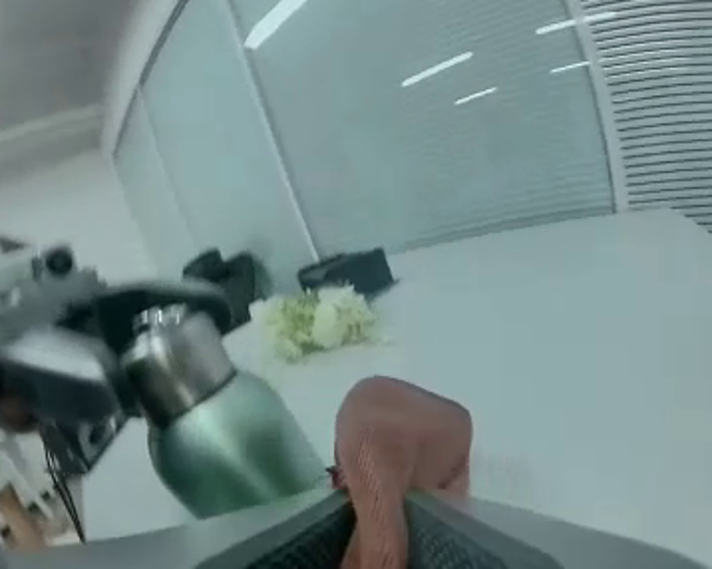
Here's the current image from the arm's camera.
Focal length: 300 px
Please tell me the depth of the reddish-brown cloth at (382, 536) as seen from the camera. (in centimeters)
7.7 cm.

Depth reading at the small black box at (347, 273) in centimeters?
58.9 cm.

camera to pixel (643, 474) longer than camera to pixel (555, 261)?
No.

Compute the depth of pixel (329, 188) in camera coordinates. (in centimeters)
113.7 cm.

